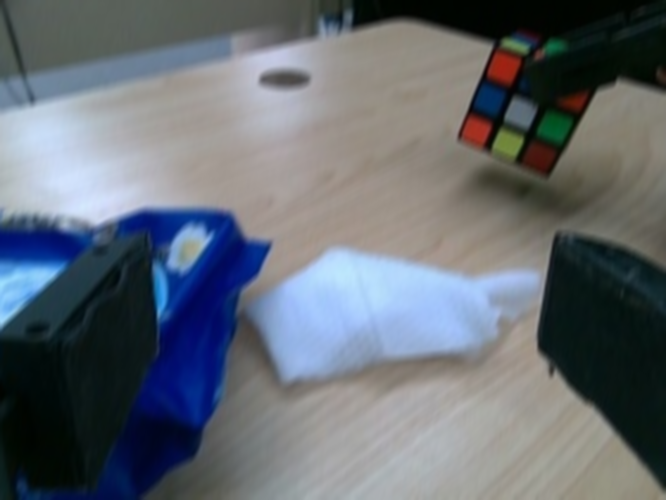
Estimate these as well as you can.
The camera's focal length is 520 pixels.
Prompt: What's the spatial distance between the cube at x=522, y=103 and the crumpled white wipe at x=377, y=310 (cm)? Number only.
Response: 17.0

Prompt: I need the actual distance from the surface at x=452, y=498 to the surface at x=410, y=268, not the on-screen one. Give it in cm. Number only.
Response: 9.5

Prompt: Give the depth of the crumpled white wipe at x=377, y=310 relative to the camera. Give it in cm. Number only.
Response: 21.6

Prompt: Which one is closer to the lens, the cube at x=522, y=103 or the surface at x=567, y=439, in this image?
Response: surface at x=567, y=439

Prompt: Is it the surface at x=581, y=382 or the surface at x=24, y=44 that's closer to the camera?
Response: surface at x=581, y=382

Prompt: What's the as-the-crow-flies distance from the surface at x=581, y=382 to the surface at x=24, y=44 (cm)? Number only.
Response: 161.5

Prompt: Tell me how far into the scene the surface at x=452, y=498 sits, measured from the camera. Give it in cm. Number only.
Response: 17.5

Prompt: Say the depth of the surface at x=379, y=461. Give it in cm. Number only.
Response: 18.5

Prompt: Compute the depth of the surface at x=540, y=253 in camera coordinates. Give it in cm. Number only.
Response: 28.6

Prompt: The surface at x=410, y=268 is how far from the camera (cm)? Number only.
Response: 23.2

